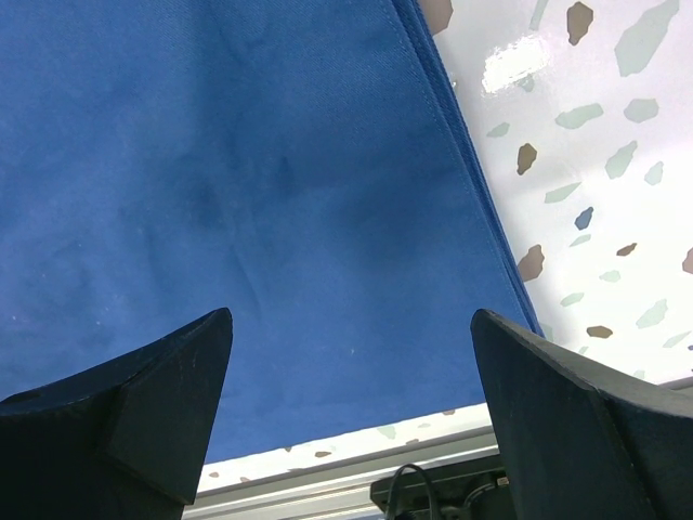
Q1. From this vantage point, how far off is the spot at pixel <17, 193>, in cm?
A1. Approximately 18.3cm

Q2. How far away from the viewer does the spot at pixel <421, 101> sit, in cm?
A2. Approximately 15.1cm

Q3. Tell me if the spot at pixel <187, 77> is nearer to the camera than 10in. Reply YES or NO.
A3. YES

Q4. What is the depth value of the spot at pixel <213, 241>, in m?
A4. Approximately 0.192m

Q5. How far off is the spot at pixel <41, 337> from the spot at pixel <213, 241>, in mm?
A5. Approximately 132mm

